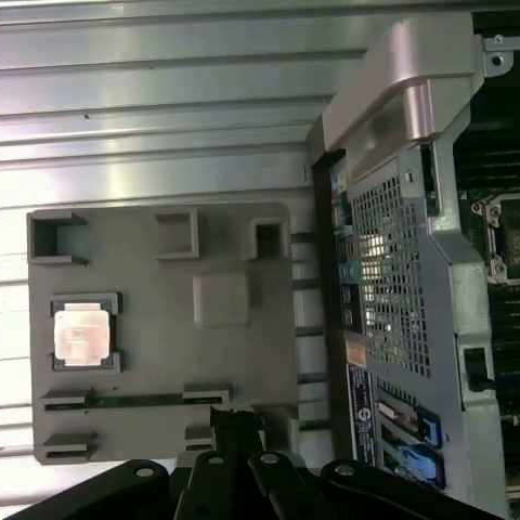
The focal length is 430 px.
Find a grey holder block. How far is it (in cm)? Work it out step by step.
Position in the image: (50, 248)
Opposite edges: (56, 210), (57, 264)
Apparent size = √((57 - 56)² + (264 - 210)²) = 54 px
Real size ≈ 4.0 cm
Distance from the camera = focal length · real size / apparent size = 430 · 4.0 / 54 = 31.9 cm
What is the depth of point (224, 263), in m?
0.36
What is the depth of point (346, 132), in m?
0.28
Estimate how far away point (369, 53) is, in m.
0.23
